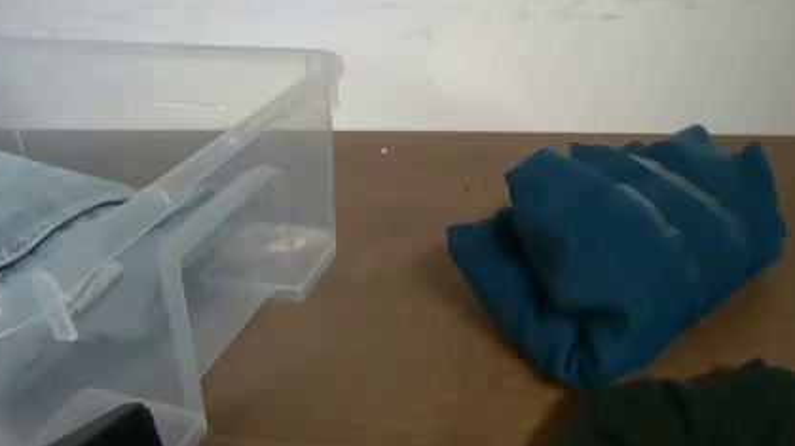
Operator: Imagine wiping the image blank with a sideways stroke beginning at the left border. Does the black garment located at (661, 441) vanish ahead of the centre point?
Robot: no
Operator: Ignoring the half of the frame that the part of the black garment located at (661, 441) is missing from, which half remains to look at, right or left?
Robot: right
